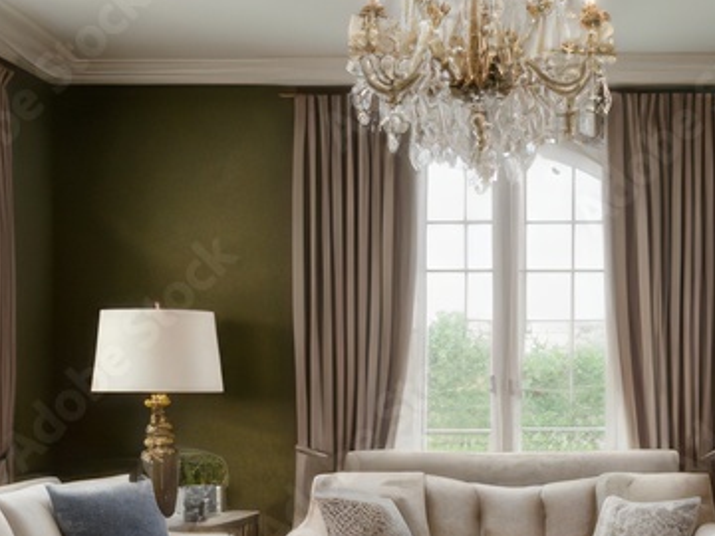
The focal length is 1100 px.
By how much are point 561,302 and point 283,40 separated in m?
1.94

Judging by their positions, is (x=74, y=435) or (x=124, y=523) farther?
(x=74, y=435)

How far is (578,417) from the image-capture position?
5769 mm

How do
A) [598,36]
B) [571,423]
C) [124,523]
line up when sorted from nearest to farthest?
[598,36]
[124,523]
[571,423]

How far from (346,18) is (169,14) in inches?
31.8

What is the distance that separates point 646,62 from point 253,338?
2.55m

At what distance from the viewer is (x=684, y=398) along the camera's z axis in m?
5.50

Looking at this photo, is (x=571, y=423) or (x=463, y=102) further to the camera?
(x=571, y=423)

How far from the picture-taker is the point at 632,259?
5687 mm

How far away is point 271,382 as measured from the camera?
601cm

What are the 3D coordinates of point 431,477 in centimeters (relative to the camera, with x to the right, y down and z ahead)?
(35, 99, 512)

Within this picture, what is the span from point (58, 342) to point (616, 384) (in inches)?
118

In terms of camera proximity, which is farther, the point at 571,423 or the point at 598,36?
the point at 571,423

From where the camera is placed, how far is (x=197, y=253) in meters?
6.17

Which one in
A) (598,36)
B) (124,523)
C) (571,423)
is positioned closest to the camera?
(598,36)

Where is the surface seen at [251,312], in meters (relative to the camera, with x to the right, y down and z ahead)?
(-0.54, 0.25, 6.08)

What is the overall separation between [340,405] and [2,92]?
2185 mm

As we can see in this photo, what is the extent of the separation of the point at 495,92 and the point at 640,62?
266 cm

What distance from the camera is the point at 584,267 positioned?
230 inches

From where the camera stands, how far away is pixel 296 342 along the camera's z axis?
589 centimetres

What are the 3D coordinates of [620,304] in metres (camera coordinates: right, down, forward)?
(1.38, 0.19, 5.64)

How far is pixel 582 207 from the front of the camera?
5867 mm

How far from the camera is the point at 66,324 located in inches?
246
